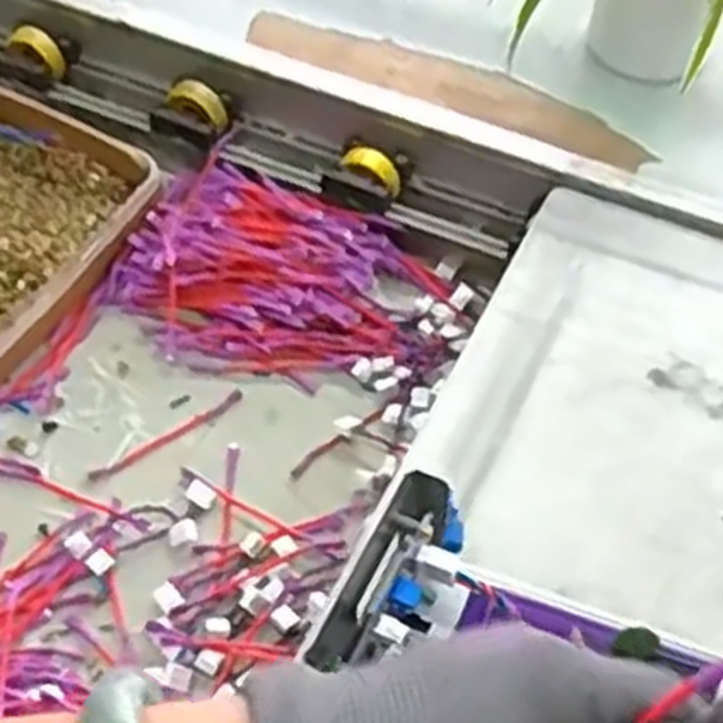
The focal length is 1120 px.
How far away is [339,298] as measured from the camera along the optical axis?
0.81m

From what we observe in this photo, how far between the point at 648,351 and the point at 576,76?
0.28m

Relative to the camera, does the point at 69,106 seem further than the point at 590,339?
Yes

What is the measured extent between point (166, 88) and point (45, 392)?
0.923ft

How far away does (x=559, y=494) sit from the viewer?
646 mm

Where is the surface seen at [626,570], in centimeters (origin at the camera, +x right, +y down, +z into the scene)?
(14.7, 11.7, 61.4)

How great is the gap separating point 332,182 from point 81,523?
1.017ft

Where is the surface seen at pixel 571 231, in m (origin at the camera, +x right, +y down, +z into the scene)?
(0.143, -0.086, 0.782)

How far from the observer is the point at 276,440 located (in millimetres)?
760

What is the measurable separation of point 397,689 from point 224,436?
482mm

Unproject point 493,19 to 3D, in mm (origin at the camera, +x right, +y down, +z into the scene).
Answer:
(95, -244, 849)

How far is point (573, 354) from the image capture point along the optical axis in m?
0.71

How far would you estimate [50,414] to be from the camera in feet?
2.54

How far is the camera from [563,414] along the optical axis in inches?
27.01

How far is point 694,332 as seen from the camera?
28.74 inches

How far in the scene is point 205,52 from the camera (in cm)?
91.4

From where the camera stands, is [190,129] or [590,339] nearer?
[590,339]

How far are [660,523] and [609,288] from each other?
183mm

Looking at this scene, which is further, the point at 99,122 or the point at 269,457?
the point at 99,122

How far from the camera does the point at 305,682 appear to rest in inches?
11.54

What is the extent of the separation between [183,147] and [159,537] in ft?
1.10
